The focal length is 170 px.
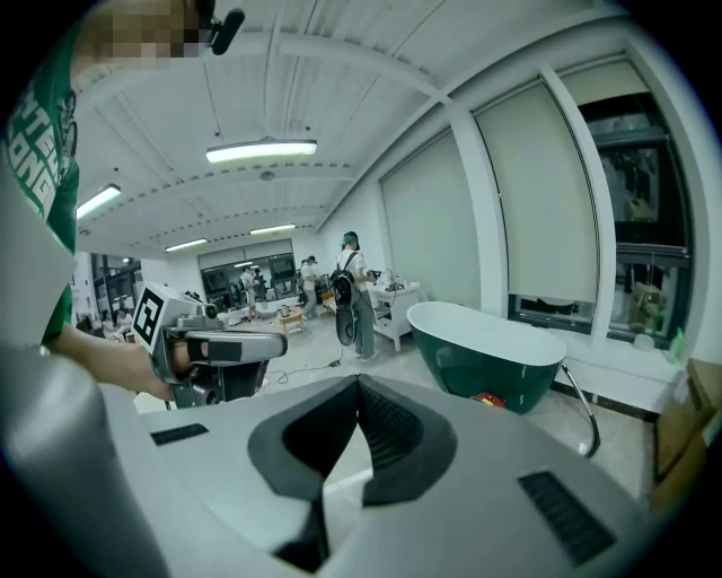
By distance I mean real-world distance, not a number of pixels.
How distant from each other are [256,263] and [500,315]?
5.178 metres

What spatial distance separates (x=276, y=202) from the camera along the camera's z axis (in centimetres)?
326.7

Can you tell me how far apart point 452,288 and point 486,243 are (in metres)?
0.706

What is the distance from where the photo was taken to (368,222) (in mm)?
2845

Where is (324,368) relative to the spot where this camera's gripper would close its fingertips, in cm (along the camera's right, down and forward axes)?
(-43.9, 83.5, 180.7)

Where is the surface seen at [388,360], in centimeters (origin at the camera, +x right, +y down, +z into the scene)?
(30.6, 77.5, 189.3)

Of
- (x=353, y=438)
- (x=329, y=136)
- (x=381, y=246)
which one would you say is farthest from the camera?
(x=381, y=246)

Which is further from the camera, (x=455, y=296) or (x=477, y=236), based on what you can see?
(x=455, y=296)

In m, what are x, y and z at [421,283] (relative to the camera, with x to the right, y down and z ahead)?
(0.824, -0.133, 2.312)

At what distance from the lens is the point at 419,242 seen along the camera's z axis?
2178 mm

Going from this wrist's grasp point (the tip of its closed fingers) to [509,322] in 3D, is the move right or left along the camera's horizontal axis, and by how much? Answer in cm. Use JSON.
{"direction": "right", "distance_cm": 119.9}

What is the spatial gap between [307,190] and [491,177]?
3.111 metres

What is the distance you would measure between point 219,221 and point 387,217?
3.793 metres

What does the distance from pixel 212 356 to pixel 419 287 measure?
2173mm

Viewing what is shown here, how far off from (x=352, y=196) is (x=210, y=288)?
4.481m

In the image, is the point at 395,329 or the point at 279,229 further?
the point at 279,229

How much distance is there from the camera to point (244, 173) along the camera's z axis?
183.2 centimetres

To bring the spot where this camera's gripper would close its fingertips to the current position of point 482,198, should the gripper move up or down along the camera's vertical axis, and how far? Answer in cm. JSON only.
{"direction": "up", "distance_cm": 88.1}

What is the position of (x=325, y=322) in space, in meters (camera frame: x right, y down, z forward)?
(-0.794, 0.626, 3.650)

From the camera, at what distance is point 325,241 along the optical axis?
481.5 centimetres

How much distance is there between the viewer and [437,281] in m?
2.066

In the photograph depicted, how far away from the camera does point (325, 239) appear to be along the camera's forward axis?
189.26 inches

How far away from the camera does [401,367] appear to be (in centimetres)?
172.8

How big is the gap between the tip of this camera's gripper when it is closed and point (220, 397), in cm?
15.6

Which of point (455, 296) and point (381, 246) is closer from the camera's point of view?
point (455, 296)

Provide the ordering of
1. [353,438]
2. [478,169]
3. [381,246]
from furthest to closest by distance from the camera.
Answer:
[381,246], [478,169], [353,438]

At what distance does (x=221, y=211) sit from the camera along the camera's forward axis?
2.816 meters
